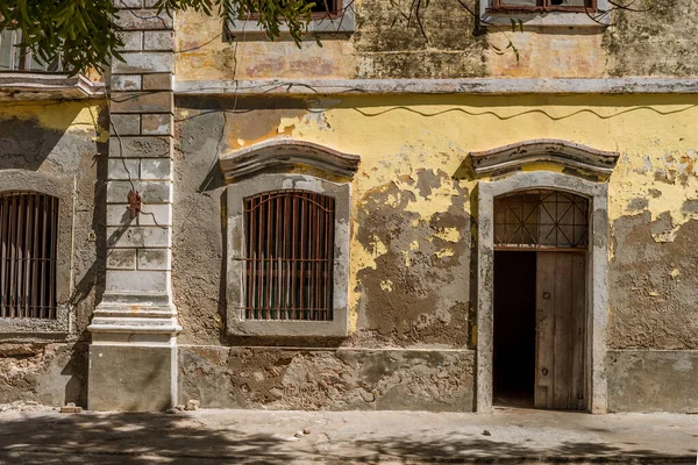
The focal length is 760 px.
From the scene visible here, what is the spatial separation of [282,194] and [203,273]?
1346 millimetres

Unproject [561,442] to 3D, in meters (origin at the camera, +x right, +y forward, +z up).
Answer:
(2.09, 7.48, -2.06)

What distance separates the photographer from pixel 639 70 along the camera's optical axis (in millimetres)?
8867

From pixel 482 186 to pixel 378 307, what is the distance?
187 cm

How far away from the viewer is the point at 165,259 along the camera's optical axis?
9.02 meters

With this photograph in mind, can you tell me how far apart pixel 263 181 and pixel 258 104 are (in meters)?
0.96

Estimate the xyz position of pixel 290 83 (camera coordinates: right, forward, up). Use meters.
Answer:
(-0.70, 9.09, 1.79)

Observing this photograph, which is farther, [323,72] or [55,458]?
[323,72]

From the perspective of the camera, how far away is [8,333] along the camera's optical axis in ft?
30.2

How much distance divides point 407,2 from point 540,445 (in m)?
5.22

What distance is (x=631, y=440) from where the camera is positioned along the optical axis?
24.8ft

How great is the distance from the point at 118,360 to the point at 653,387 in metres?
6.18

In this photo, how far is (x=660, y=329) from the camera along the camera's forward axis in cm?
879

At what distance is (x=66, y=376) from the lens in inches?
359

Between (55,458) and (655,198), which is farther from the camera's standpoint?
(655,198)

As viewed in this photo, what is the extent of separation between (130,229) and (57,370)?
6.28 feet

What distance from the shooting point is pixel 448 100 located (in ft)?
29.5

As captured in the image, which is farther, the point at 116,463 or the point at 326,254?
the point at 326,254

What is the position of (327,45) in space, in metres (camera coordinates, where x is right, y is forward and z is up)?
(-0.26, 9.12, 2.24)

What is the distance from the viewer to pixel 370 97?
905 centimetres

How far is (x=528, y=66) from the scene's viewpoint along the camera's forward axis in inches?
353
